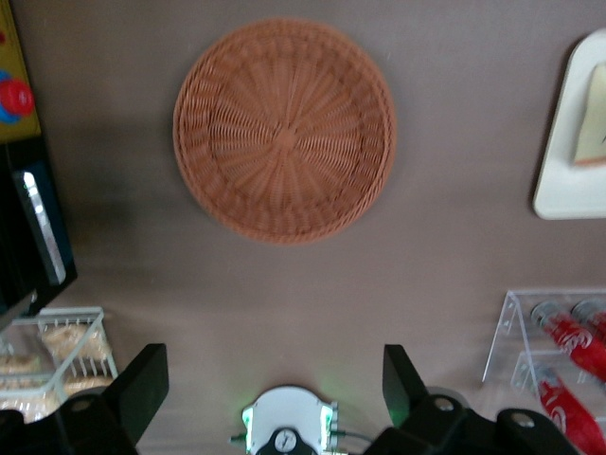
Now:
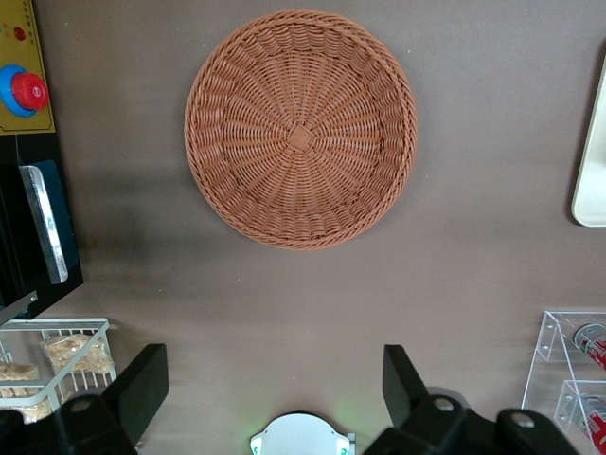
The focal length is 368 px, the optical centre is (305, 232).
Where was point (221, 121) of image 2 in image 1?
[208, 123]
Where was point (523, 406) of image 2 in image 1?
[485, 374]
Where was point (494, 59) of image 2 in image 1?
[468, 64]
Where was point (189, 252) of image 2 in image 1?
[180, 246]
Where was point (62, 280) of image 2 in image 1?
[60, 280]
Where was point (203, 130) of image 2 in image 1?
[191, 132]
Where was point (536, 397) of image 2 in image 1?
[496, 366]
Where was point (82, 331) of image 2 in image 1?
[79, 321]
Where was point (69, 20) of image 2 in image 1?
[48, 19]
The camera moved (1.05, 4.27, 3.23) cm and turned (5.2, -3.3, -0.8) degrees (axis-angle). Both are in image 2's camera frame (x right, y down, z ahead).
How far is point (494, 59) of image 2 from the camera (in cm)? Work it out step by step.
Same point in image 1: (468, 64)
Lens distortion: small
Without the rotation = (468, 64) rotated by (-5.2, 3.3, 0.8) degrees = (490, 101)
Parallax in y = 101 - 59 = 42 px
Pixels from centre = 101 - 232 = -131 px
Depth = (focal length * move down - pixels from centre * move ahead) / parallax = (368 * 4.27 - (-131) * 3.23) / 42 = (1571.36 - (-423.13)) / 42 = 1994.49 / 42 = 47.5 cm
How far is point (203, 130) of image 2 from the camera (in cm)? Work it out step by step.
Same point in image 1: (191, 132)
Lens distortion: small
Without the rotation = (191, 132) rotated by (-5.2, 3.3, 0.8) degrees = (217, 167)
Parallax in y = 167 - 130 = 37 px
Pixels from centre = 167 - 232 = -65 px
Depth = (focal length * move down - pixels from centre * move ahead) / parallax = (368 * 4.27 - (-65) * 3.23) / 37 = (1571.36 - (-209.95)) / 37 = 1781.31 / 37 = 48.1 cm
